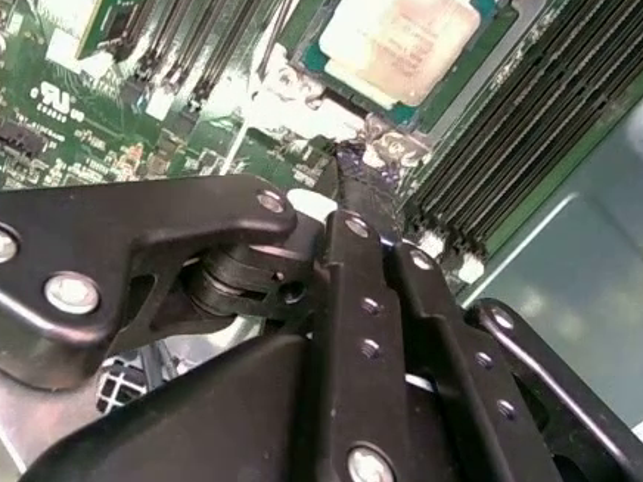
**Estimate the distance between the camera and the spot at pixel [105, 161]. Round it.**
About 23 centimetres.

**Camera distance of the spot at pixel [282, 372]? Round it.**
The spot at pixel [282, 372] sits about 8 centimetres away.

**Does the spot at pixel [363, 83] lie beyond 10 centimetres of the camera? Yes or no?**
yes

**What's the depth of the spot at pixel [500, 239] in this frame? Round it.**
Looks like 24 centimetres.

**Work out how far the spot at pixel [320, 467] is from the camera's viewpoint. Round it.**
Around 6 centimetres.

